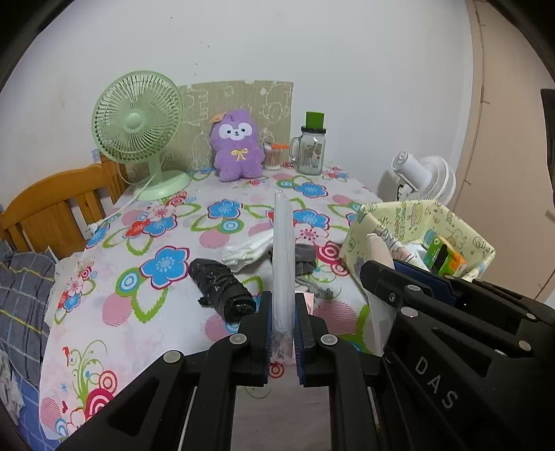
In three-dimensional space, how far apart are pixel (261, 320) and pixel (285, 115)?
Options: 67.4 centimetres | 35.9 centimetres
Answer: 67.4 centimetres
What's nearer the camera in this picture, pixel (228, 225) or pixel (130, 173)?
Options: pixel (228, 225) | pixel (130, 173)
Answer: pixel (228, 225)
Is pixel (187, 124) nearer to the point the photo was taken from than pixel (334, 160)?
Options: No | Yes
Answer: Yes
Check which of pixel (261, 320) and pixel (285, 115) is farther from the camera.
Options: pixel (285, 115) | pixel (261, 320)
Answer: pixel (285, 115)
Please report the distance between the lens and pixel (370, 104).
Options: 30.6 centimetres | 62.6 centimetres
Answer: 62.6 centimetres
